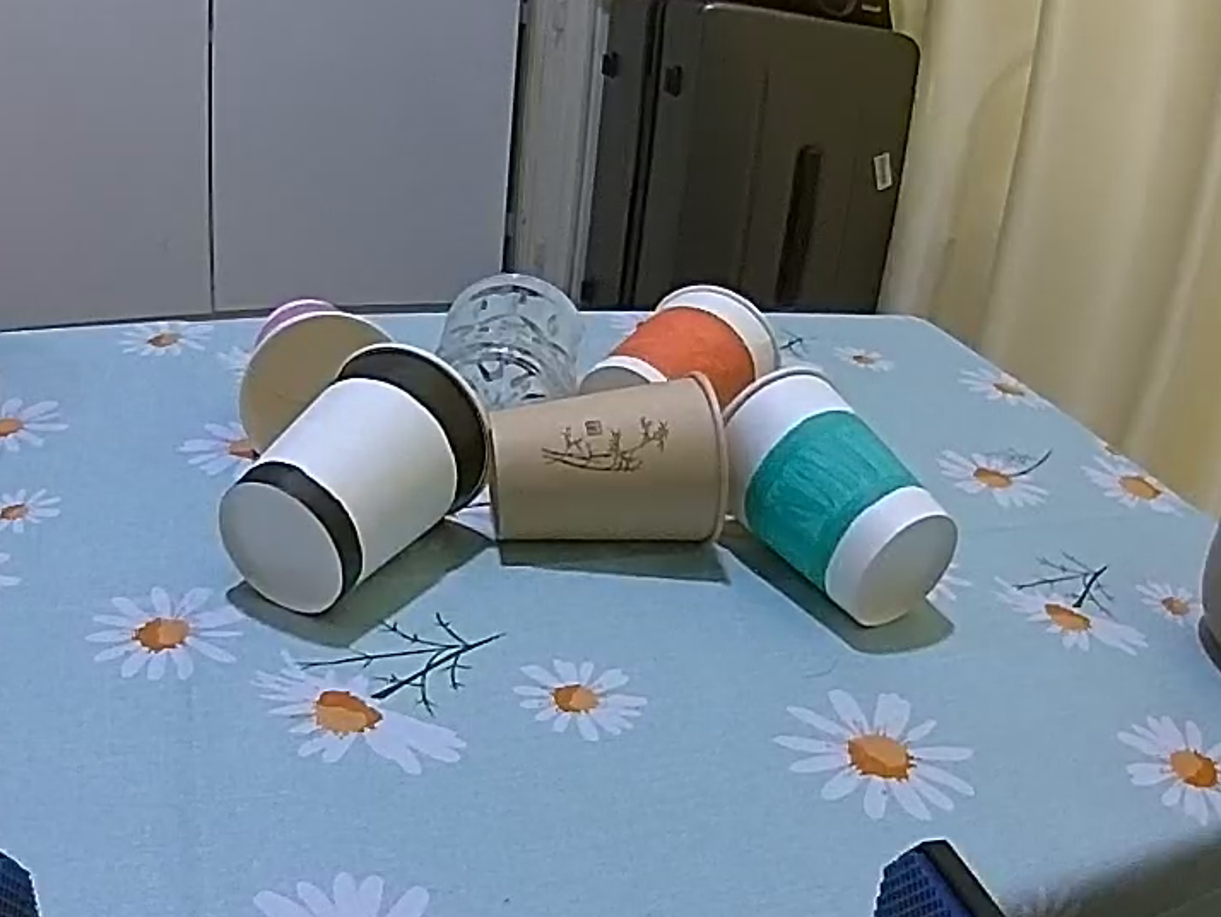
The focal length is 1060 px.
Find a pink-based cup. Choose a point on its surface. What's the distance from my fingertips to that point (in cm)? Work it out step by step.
Where the fingertips would meet: at (463, 840), depth ≈ 13.1 cm
Pink-based cup: at (298, 356), depth ≈ 43.5 cm
Ahead = object depth − fingertip depth = 43.5 − 13.1 = 30.4 cm
Right of the fingertips ≈ -7.0 cm
Down from the fingertips ≈ -12.2 cm
Straight-line distance = √(ahead² + right² + down²) = √(30.4² + (-7.0)² + (-12.2)²) = 33.5 cm
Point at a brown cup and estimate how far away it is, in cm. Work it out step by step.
Pixel: (601, 481)
Edge pixels: (493, 461), (727, 461)
Apparent span = 727 − 493 = 234 px
Actual span ≈ 8.9 cm
Distance = focal length × actual span ÷ apparent span = 1060 × 8.9 ÷ 234 = 40.3 cm
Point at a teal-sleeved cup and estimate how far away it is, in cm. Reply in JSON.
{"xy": [837, 498], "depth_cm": 37.4}
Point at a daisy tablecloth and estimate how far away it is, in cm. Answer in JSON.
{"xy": [289, 789], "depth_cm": 29.9}
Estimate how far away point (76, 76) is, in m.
1.462
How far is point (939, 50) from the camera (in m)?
1.194
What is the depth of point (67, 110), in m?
1.486
